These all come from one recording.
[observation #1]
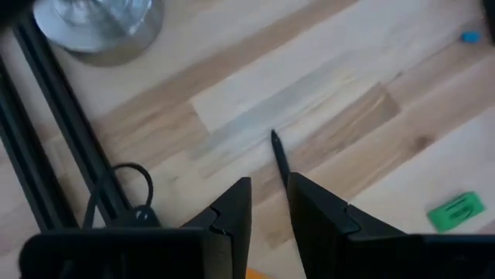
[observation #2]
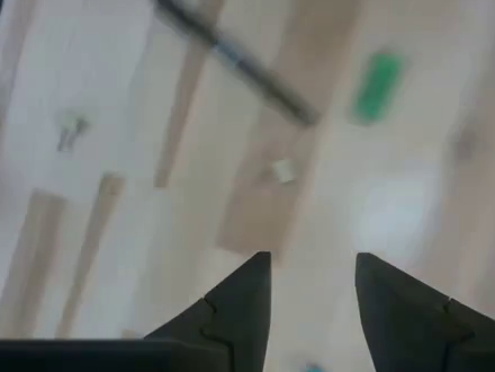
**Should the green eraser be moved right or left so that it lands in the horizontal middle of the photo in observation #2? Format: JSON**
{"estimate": "left"}

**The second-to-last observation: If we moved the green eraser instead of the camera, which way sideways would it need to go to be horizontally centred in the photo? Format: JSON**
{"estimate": "left"}

